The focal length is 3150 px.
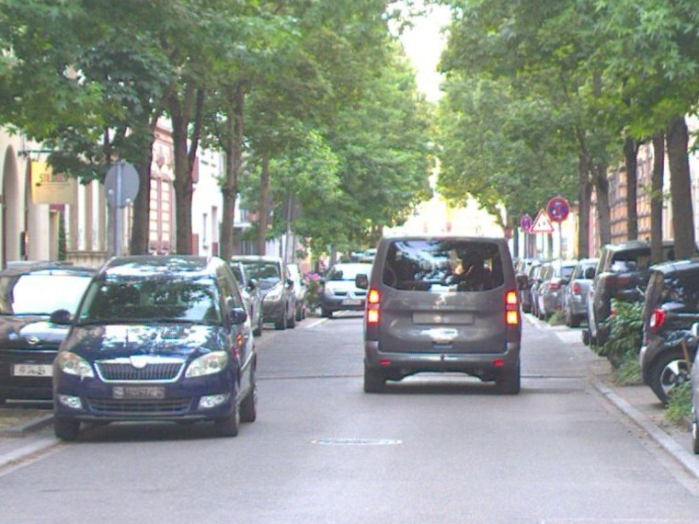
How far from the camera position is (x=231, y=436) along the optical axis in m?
28.5

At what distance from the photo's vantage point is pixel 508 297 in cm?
3637

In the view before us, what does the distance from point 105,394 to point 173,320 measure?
1.16m

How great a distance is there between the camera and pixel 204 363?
90.3ft

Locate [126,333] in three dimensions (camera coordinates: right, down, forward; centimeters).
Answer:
(-197, 63, 2804)

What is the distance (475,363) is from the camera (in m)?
36.2

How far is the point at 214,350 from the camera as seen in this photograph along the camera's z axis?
1091 inches

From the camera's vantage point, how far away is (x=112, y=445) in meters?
27.5

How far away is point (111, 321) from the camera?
28.3m

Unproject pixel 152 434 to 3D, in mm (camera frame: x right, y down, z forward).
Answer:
(-1771, 1540, 28499)

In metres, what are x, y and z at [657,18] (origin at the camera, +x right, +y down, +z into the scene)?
(2.60, -2.05, 26.60)

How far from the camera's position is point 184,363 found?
27555 millimetres

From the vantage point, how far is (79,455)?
2648 centimetres
